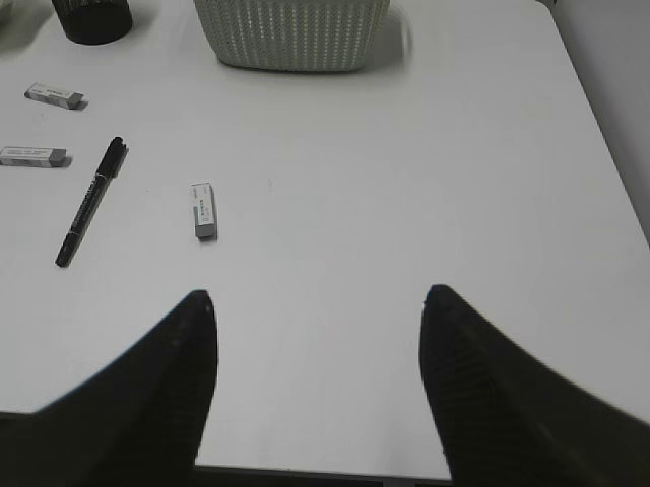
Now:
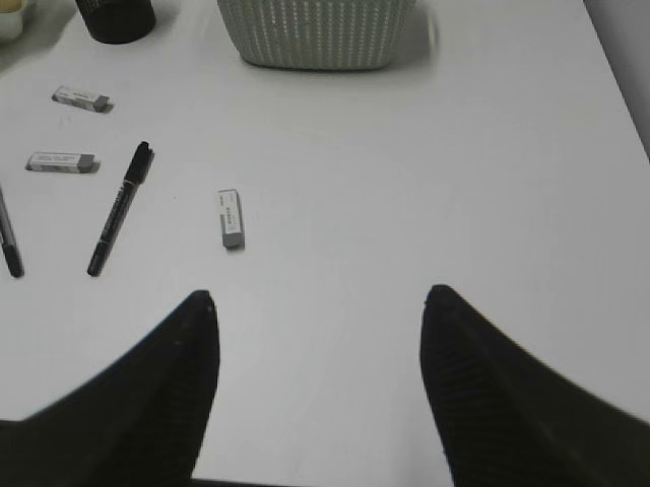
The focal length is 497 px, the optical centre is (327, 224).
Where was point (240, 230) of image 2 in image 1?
[213, 222]
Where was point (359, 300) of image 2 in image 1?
[332, 290]
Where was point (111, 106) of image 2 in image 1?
[85, 103]
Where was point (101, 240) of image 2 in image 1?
[70, 232]
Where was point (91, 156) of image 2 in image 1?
[63, 151]
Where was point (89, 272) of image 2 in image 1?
[58, 263]
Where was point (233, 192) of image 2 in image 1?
[206, 185]
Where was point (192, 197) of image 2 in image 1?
[165, 191]
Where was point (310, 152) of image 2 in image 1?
[285, 149]
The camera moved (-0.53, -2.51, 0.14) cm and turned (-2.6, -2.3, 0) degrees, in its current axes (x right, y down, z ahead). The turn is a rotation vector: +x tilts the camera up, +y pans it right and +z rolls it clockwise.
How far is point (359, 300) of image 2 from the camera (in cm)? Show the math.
Match in image 1: (332, 290)
Lens distortion: small
Corrected for the turn = (332, 290) rotated by (2.6, 2.3, 0) degrees = (352, 267)
Disparity in y = 267 − 300 = -33 px
Pixels from centre = 267 − 224 = 43 px
Depth = (focal length × move down − pixels from centre × move ahead) ÷ disparity = (497 × (-2.51) − 43 × 0.14) ÷ (-33) = (-1247.47 − 6.02) ÷ (-33) = -1253.49 ÷ (-33) = 38.0 cm
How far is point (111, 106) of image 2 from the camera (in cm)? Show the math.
Match in image 1: (85, 103)
Lens distortion: small
Corrected for the turn = (85, 103) rotated by (2.6, 2.3, 0) degrees = (106, 81)
Disparity in y = 81 − 106 = -25 px
Pixels from centre = 81 − 224 = -143 px
Depth = (focal length × move down − pixels from centre × move ahead) ÷ disparity = (497 × (-2.51) − (-143) × 0.14) ÷ (-25) = (-1247.47 − (-20.02)) ÷ (-25) = -1227.45 ÷ (-25) = 49.1 cm
